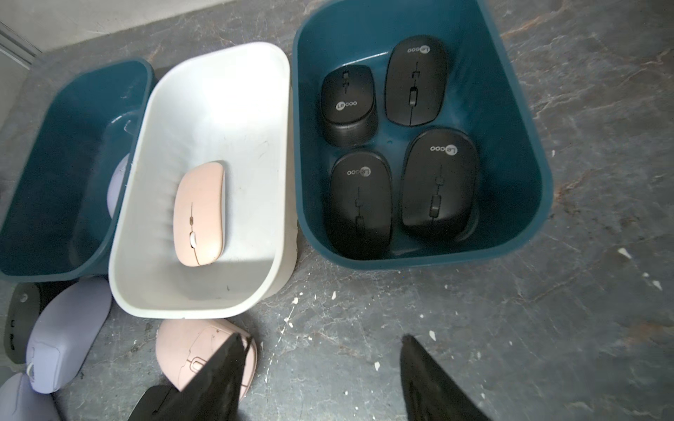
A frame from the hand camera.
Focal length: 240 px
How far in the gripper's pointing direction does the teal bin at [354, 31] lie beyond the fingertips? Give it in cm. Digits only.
24
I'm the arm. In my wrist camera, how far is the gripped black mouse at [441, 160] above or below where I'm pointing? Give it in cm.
4 up
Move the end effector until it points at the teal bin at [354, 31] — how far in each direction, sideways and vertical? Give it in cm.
3 to the right, 13 up
